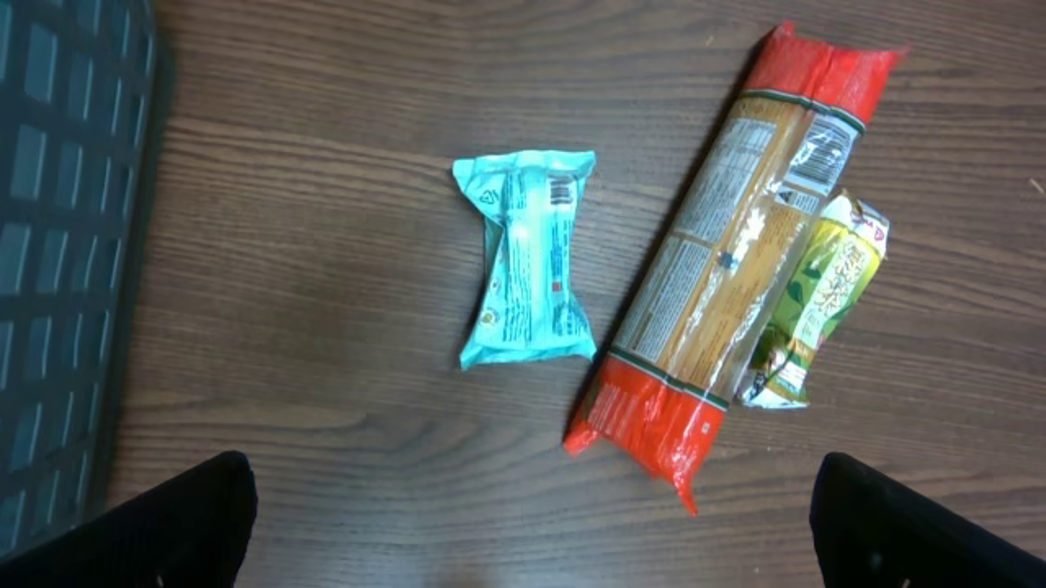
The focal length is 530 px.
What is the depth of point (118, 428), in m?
0.310
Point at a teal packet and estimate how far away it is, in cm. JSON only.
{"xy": [525, 187], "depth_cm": 30.2}
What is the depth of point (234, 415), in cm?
31.7
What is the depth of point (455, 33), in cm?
32.8
